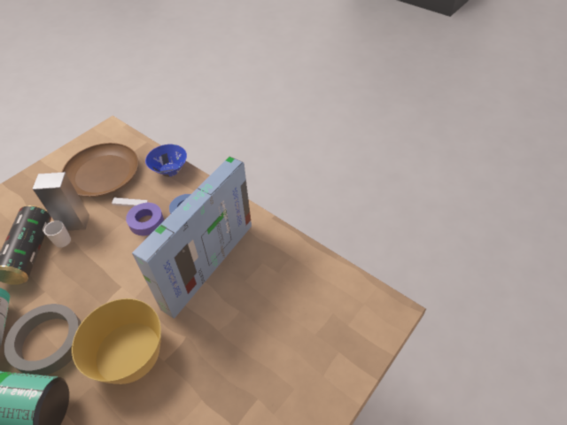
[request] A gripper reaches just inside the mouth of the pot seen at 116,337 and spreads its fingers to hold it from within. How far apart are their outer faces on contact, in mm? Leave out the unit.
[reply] 118
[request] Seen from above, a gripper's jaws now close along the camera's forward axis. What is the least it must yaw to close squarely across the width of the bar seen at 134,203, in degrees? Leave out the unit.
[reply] 6
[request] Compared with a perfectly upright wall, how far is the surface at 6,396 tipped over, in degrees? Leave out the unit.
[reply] 89
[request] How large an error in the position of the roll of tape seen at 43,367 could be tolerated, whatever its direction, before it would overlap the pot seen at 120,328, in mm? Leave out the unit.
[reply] 21
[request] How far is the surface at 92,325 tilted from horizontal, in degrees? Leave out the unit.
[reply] 76
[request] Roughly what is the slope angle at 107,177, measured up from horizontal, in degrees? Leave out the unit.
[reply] 0
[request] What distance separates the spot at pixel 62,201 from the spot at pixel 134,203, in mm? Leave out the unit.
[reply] 128
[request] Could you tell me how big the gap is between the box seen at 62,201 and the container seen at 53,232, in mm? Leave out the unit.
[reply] 6
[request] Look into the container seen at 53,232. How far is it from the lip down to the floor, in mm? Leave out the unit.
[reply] 35
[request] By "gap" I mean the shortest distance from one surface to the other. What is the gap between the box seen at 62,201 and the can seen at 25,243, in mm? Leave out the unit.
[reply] 13
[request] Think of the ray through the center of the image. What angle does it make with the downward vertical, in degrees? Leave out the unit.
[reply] 40
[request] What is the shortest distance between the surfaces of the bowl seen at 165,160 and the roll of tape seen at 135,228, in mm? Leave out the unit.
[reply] 66
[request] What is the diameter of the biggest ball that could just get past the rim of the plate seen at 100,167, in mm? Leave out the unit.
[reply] 146
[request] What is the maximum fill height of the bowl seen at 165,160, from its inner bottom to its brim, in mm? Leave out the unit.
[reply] 32
